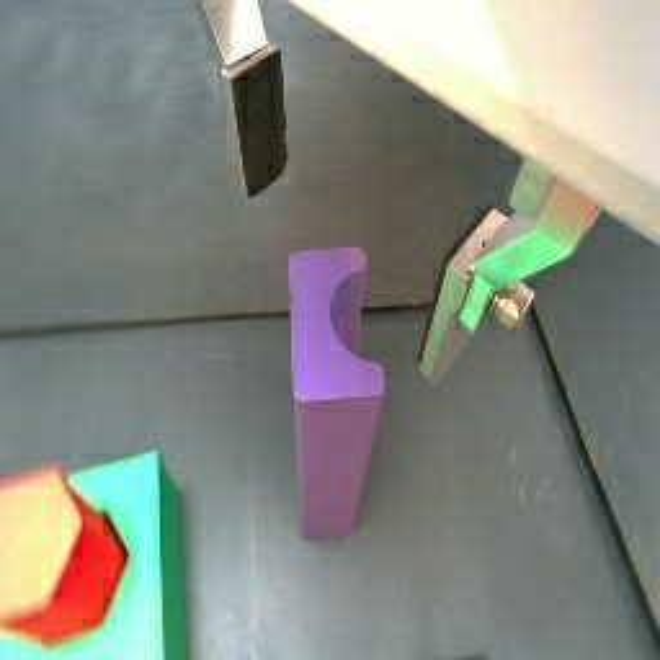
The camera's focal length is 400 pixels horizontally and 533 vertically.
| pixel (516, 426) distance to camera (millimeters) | 313 |
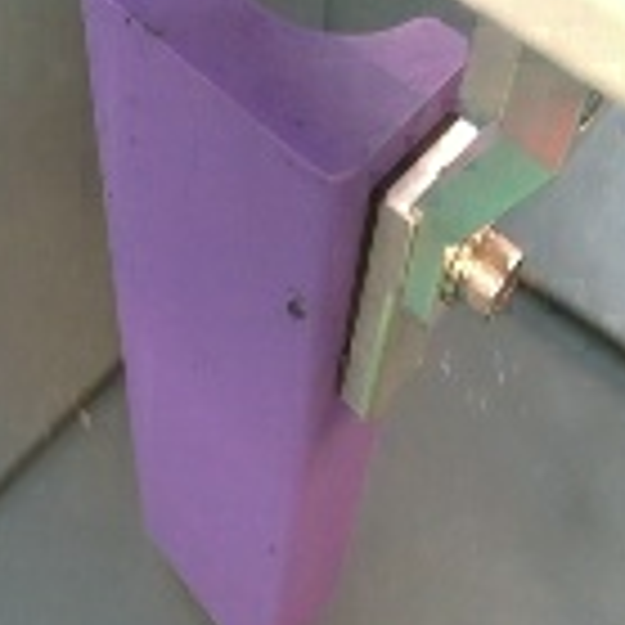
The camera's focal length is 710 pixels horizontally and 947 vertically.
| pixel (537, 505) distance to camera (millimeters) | 302 |
